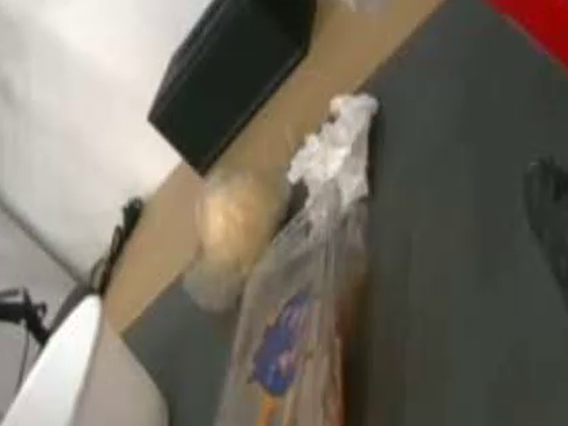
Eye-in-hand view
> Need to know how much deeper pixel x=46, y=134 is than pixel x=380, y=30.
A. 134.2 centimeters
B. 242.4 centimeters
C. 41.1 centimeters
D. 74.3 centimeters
C
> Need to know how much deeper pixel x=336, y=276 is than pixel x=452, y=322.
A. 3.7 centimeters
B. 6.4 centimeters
B
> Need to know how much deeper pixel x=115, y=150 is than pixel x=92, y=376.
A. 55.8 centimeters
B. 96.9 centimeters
A
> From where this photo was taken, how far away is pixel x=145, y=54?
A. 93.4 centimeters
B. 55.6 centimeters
A
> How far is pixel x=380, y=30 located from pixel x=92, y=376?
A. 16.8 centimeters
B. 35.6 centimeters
B
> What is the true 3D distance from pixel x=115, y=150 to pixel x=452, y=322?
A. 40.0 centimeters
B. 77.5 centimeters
B
